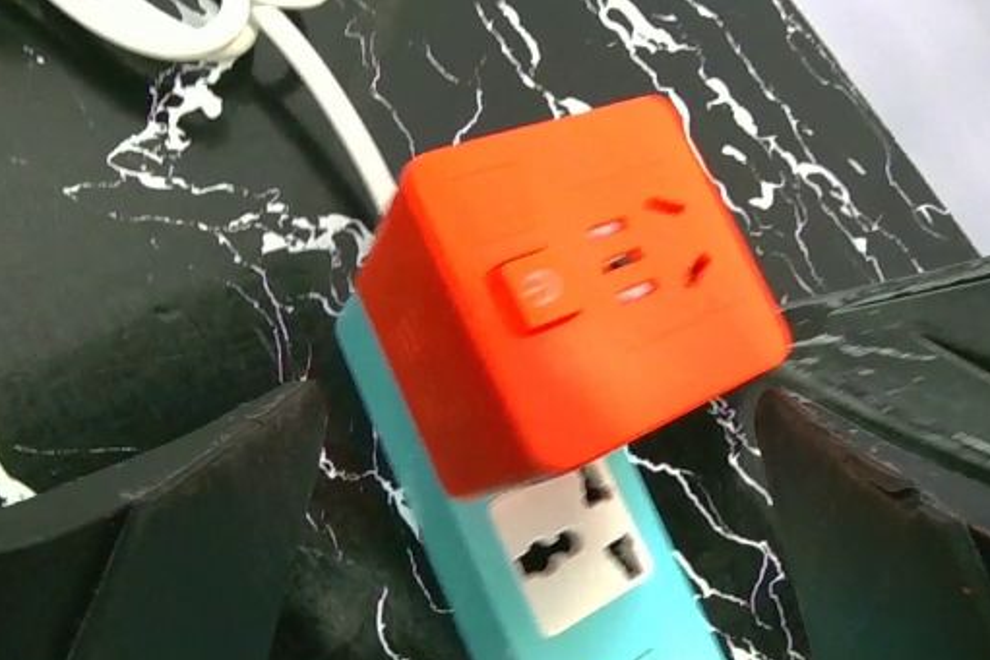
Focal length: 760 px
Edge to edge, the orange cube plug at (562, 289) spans 0.075m.
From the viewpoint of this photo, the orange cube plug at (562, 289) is 0.128m away.
